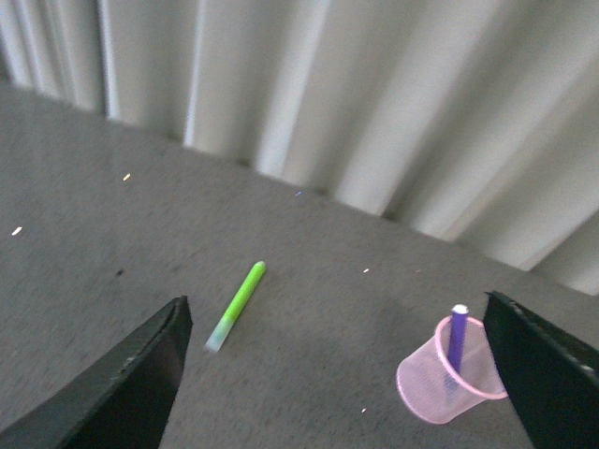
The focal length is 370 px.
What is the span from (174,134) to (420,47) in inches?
17.20

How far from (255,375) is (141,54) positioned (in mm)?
488

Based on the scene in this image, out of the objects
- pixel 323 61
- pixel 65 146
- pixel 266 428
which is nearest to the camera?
pixel 266 428

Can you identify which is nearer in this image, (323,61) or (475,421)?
(475,421)

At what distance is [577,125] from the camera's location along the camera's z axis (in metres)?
0.514

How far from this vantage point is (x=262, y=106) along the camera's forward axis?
1.971 feet

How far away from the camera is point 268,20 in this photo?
19.85 inches

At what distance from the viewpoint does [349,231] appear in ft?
2.022

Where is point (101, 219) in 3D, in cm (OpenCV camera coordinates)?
(-25.2, -1.4, 47.4)

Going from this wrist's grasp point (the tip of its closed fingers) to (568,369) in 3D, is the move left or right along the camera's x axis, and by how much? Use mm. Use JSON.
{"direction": "right", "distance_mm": 44}

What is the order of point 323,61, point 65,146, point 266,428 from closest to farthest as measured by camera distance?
point 266,428, point 323,61, point 65,146

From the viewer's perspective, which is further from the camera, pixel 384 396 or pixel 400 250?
pixel 400 250

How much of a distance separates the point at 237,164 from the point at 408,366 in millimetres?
420

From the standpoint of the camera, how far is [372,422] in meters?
0.402

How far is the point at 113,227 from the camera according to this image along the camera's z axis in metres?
0.471

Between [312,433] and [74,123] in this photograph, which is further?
[74,123]

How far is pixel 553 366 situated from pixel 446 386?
0.323m

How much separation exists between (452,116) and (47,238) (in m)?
0.541

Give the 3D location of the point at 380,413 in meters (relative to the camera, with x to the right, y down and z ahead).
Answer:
(0.090, 0.204, 0.411)

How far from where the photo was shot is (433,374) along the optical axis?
0.376 metres

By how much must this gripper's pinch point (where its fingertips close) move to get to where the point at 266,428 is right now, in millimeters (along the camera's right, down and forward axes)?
(-41, 173, 261)

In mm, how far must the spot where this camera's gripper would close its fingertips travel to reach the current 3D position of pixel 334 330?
383

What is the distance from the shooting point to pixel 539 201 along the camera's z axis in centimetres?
60.2

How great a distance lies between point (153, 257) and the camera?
45.6 centimetres

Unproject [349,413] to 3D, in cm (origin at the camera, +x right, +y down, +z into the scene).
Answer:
(5.4, 19.8, 40.1)

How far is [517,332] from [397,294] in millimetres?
480

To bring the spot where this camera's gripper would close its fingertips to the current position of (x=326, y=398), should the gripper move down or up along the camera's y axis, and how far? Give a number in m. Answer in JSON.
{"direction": "down", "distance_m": 0.162}
